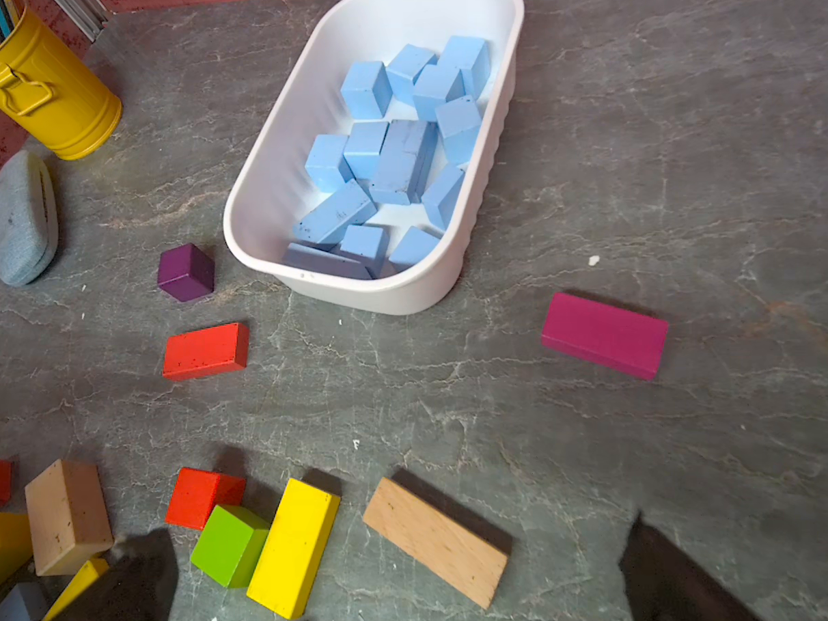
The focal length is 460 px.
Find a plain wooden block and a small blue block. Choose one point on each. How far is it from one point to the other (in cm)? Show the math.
Plain wooden block: pixel (404, 518), depth ≈ 24.4 cm
Small blue block: pixel (367, 91), depth ≈ 37.0 cm
Difference across the image ≈ 26.5 cm
Depth difference = 37.0 - 24.4 = 12.6 cm
Total distance = √(difference across the image² + depth difference²) = √(26.5² + 12.6²) = 29.3 cm
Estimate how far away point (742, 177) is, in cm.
28.2
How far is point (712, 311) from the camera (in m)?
0.26
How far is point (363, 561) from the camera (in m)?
0.26
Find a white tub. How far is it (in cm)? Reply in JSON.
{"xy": [417, 11], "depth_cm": 36.7}
